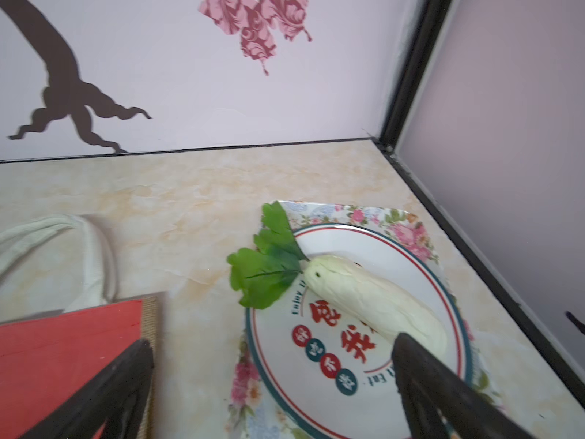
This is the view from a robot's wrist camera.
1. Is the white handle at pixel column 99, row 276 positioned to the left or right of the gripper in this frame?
I'm going with left.
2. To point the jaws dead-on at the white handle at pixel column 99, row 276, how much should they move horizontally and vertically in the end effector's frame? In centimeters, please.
It's 20.1 cm left and 10.2 cm down in the gripper's frame.
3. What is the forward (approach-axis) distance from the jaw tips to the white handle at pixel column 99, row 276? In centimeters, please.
Still 15.8 cm.
